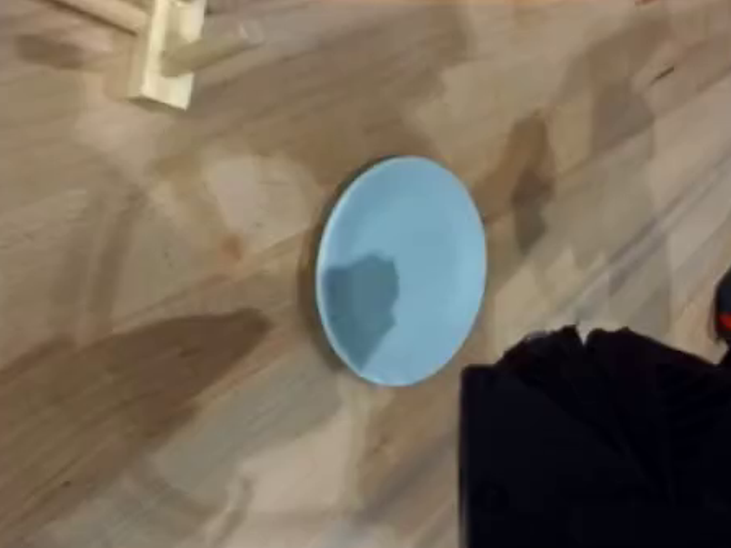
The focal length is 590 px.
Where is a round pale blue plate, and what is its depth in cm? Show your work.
Position in the image: (398, 278)
Edge pixels: (400, 159), (400, 385)
Size in the image = 385 - 159 = 226 px
Physical size: about 11.2 cm
Depth = focal length * physical size / size in the image = 590 * 11.2 / 226 = 29.2 cm
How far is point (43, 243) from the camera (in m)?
0.187
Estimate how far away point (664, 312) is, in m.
0.557
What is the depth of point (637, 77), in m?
0.464
